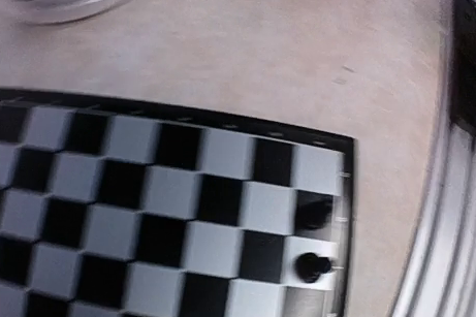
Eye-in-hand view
Q: 0.86 centimeters wide hole, the black pawn at (312, 265) pass or not
A: no
